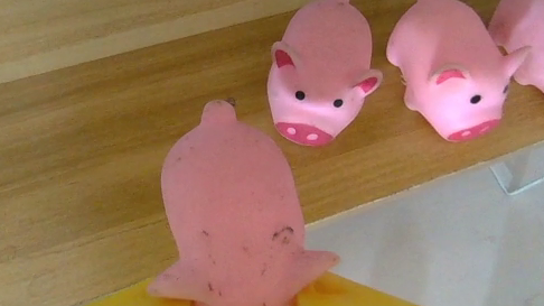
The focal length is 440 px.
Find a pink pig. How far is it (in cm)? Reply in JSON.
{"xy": [228, 228], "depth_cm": 7.6}
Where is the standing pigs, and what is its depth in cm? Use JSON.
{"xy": [326, 81], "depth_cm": 12.7}
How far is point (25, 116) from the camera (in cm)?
14.4
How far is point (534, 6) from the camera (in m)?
0.147
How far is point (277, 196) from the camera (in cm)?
8.0
